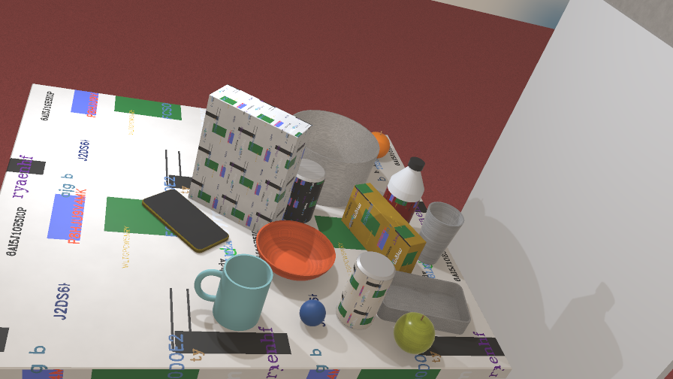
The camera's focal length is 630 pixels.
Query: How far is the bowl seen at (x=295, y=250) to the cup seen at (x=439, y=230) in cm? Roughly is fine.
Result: 27 centimetres or so.
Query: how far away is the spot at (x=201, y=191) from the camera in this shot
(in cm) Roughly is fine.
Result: I'd estimate 118 centimetres.
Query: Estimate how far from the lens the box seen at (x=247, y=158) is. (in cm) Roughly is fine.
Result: The box seen at (x=247, y=158) sits about 110 centimetres away.
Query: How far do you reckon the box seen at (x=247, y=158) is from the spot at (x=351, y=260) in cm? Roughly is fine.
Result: Best guess: 28 centimetres.
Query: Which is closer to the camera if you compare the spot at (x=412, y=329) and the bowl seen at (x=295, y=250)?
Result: That's the spot at (x=412, y=329).
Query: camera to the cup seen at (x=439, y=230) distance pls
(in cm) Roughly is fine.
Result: Maybe 119 centimetres.
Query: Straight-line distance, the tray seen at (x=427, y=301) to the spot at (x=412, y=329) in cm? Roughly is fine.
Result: That's roughly 16 centimetres.
